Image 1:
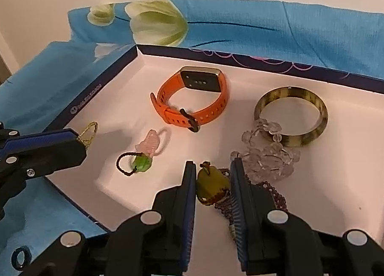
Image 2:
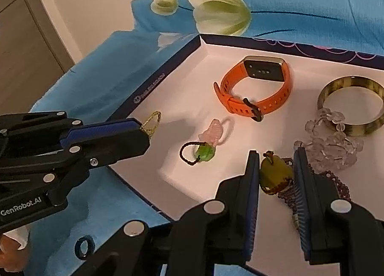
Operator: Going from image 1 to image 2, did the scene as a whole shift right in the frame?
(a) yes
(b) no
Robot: a
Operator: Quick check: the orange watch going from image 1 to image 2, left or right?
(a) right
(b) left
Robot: a
